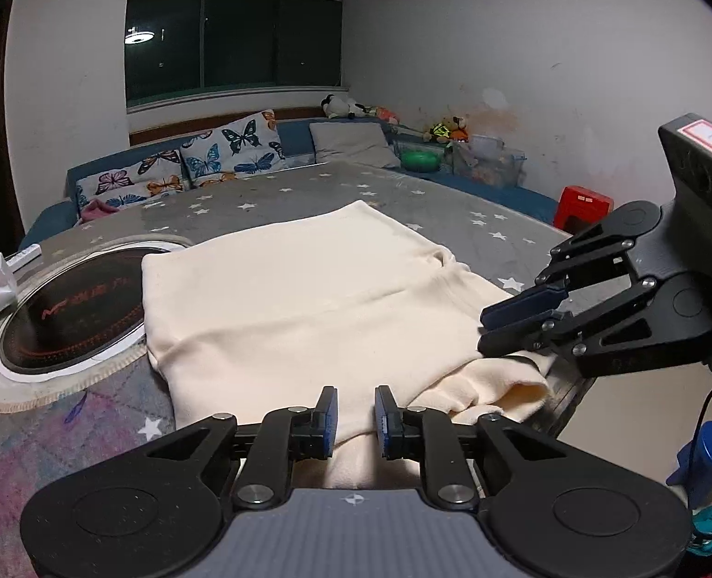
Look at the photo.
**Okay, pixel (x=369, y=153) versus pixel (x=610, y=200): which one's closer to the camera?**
pixel (x=610, y=200)

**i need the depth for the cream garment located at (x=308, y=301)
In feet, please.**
around 0.8 ft

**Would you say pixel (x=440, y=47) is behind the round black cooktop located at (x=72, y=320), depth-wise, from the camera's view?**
yes

